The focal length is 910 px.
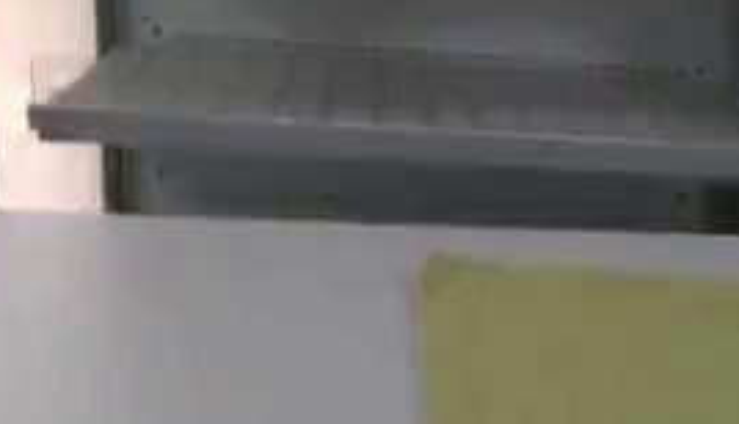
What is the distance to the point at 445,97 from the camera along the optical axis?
1.13 m

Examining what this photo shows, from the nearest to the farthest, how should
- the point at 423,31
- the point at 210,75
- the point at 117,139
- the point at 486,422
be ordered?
1. the point at 486,422
2. the point at 117,139
3. the point at 210,75
4. the point at 423,31

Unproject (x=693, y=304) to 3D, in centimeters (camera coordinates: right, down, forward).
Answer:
(16.5, 4.7, 44.6)

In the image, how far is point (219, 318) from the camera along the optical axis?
1.377 feet

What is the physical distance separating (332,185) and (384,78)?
221 mm

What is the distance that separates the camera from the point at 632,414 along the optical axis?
0.35m

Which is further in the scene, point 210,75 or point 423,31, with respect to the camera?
point 423,31

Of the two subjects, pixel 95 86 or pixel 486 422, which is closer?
pixel 486 422

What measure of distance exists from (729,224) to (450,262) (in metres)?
1.00

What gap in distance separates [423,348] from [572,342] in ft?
0.23

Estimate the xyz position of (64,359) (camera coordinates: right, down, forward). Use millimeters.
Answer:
(-121, 60, 382)

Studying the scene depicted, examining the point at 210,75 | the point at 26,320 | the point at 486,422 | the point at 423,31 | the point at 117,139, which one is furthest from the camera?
the point at 423,31

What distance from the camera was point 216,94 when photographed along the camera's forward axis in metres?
1.08

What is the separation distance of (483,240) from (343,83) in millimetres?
677

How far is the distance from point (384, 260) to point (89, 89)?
0.68 meters

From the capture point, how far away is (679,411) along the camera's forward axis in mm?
356

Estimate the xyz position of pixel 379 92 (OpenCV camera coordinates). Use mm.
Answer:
(15, -146, 1135)

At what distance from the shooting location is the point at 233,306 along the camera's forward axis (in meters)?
0.43

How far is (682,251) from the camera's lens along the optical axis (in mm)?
520

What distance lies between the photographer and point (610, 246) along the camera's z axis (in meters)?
0.52

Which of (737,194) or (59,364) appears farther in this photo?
(737,194)

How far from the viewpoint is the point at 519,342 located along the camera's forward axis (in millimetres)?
405

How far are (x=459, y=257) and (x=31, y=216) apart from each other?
23.3 centimetres
